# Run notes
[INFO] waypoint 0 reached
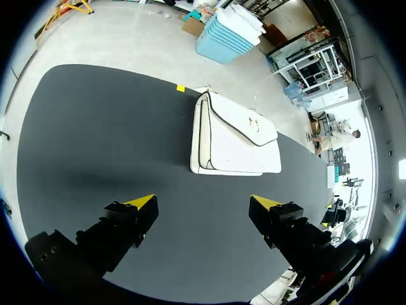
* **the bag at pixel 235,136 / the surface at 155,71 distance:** 119.2 centimeters
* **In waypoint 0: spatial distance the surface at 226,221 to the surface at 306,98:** 413.1 centimeters
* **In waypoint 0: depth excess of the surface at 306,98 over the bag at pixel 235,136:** 252.8 centimeters
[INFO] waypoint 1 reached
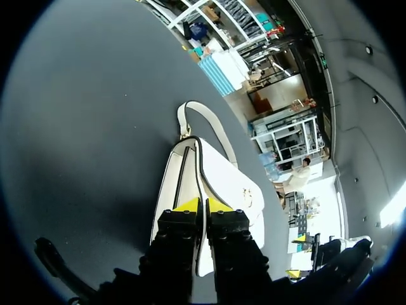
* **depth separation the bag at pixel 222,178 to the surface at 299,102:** 251.8 centimeters
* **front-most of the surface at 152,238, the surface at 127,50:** the surface at 152,238
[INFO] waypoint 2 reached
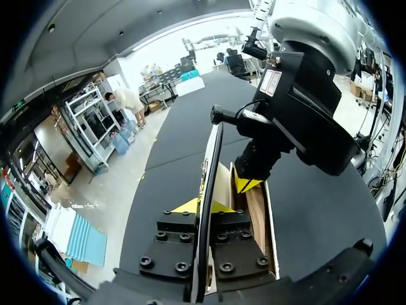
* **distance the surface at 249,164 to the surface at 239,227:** 9.4 centimeters
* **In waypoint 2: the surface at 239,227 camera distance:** 7.5 centimeters
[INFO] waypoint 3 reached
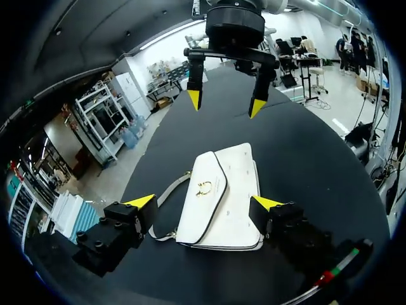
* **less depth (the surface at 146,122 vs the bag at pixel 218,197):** the bag at pixel 218,197
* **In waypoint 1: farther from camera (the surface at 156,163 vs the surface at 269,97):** the surface at 269,97
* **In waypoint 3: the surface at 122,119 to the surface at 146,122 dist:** 88.1 centimeters
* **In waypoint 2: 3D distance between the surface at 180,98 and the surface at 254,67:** 437.9 centimeters
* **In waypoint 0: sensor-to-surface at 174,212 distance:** 20.0 centimeters
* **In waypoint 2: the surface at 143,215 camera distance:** 34.9 centimeters
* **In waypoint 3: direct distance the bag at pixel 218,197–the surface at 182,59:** 583.7 centimeters
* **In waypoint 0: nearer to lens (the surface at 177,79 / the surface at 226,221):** the surface at 226,221
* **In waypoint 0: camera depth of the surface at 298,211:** 6.2 centimeters
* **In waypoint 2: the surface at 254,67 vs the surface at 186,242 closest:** the surface at 186,242
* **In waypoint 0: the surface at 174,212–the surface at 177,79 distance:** 123.5 centimeters
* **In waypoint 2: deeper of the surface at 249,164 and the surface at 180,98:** the surface at 180,98
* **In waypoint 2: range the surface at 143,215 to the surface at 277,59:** 46.1 centimeters
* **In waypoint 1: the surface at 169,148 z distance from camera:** 17.3 centimeters
